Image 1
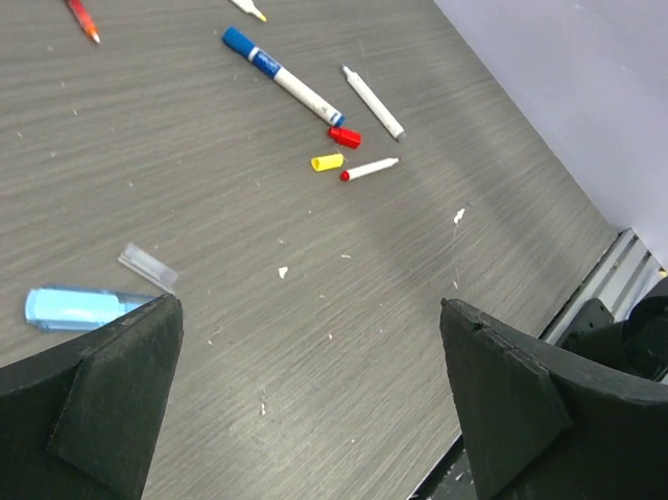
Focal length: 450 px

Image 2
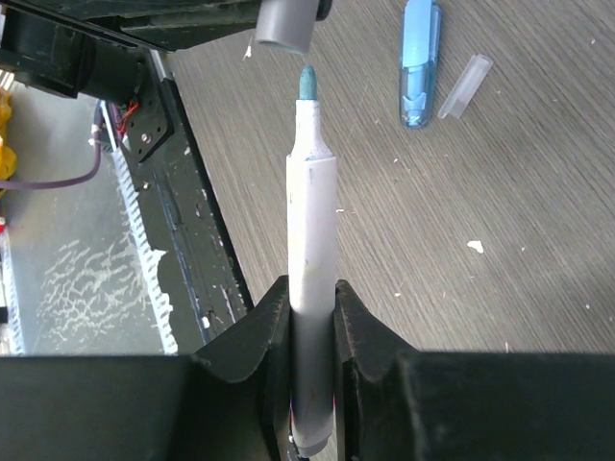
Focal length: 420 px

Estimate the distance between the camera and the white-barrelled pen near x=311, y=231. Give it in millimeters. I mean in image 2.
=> 104
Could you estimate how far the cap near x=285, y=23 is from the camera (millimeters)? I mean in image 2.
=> 88
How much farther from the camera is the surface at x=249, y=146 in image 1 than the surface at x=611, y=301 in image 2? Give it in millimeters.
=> 185
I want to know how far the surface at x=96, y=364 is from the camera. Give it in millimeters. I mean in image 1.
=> 88
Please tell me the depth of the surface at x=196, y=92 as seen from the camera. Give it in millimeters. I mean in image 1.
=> 395
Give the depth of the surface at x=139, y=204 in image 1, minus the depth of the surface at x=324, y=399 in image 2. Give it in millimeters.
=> 212
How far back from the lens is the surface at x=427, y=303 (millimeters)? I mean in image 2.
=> 272
